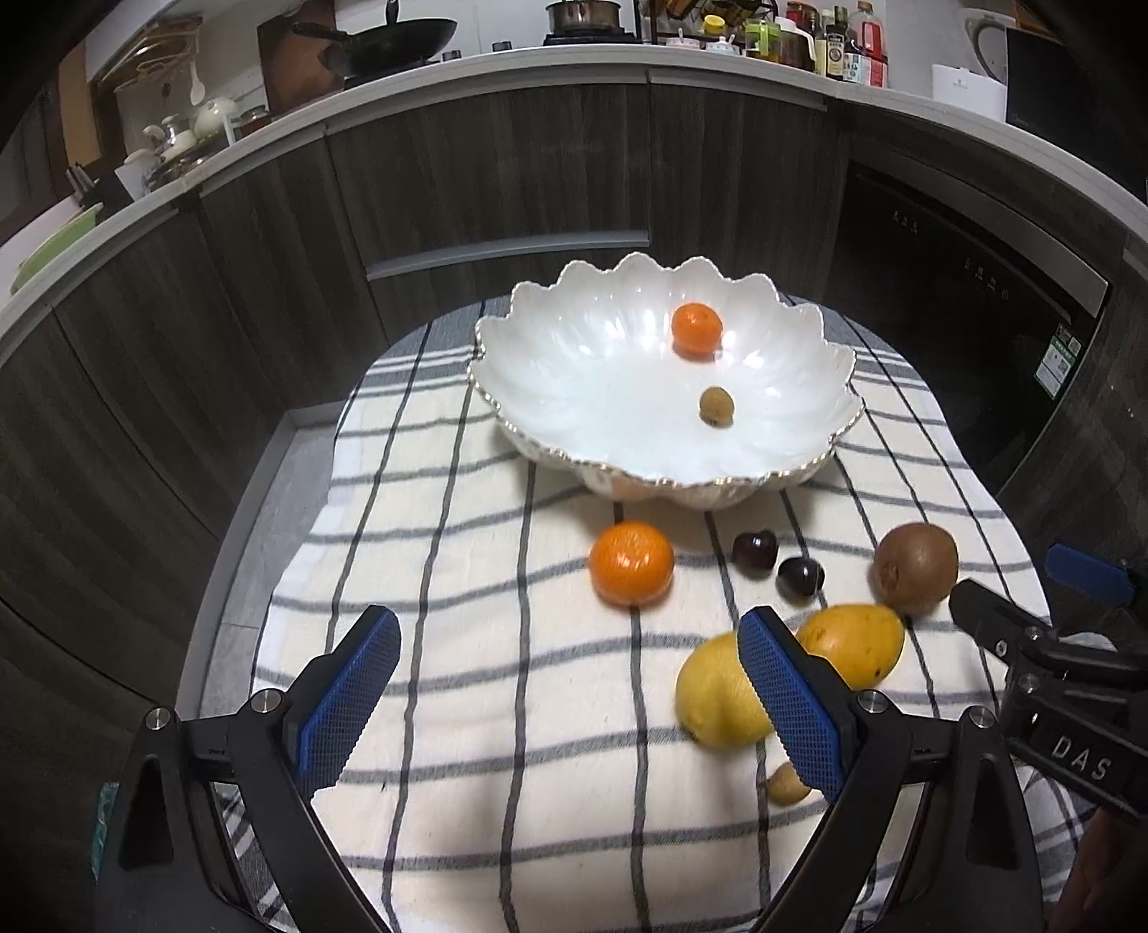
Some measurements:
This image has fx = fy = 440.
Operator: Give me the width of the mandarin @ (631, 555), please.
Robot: Maybe 45mm.
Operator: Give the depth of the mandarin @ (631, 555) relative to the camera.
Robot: Maybe 225mm.
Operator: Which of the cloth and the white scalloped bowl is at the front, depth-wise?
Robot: Going with the cloth.
